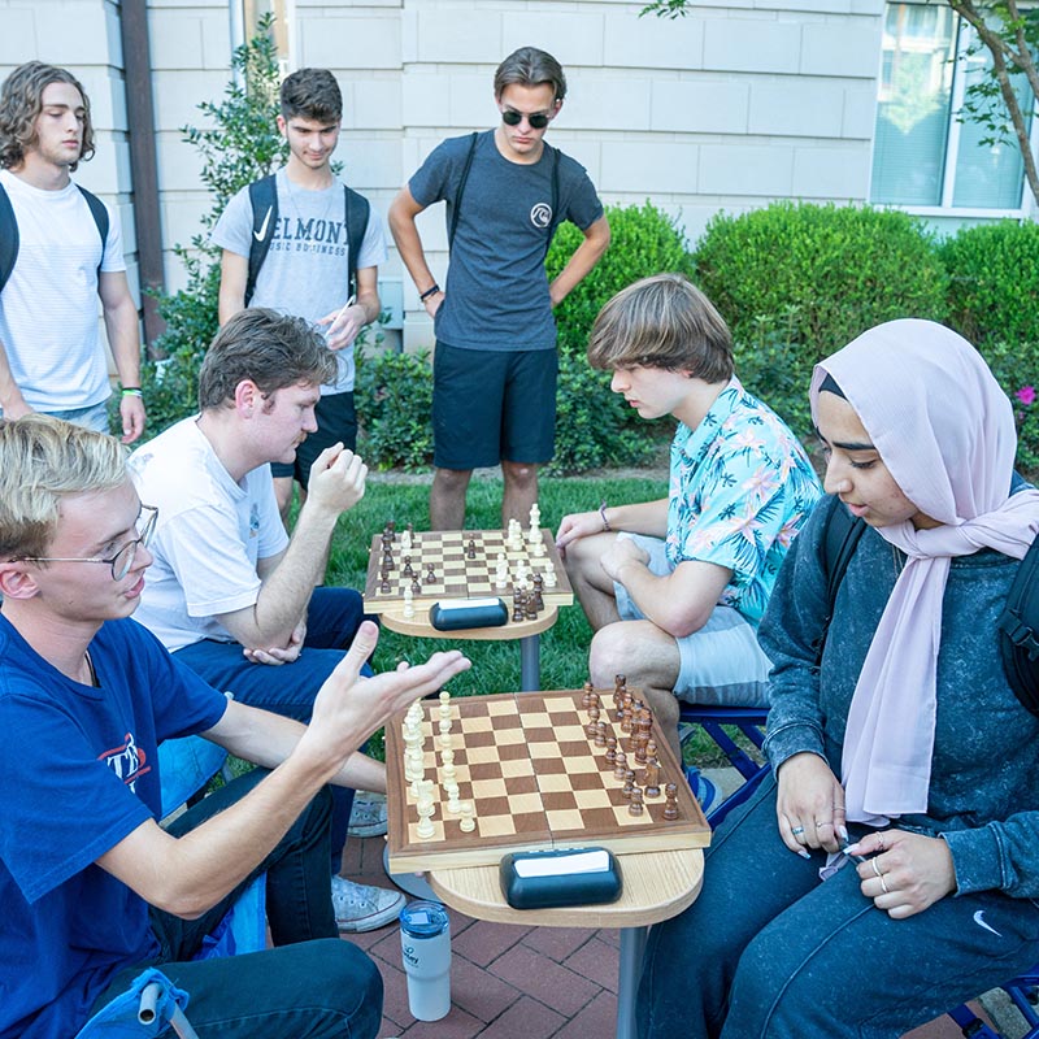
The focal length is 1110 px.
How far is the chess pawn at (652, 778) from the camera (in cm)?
227.5
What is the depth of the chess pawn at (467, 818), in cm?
213.4
